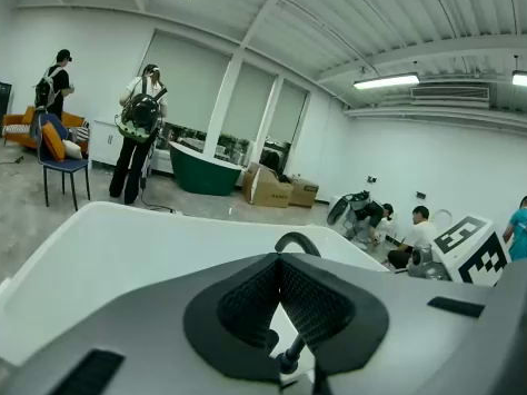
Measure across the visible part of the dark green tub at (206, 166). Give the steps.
Actual span ≈ 106.3 cm
Edge pixels: (170, 162), (235, 185)
Span in the image = √((235 - 170)² + (185 - 162)²) = 69 px
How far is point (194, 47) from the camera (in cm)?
241.2
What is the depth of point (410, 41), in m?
1.428
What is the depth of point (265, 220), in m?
2.310
